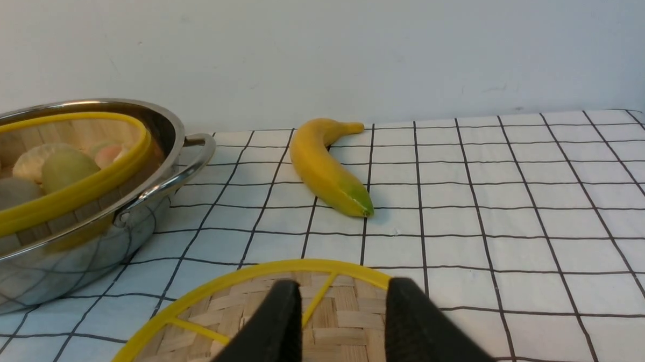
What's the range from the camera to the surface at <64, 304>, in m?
0.365 meters.

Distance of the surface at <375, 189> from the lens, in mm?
464 millimeters.

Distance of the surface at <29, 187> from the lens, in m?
0.374 meters.

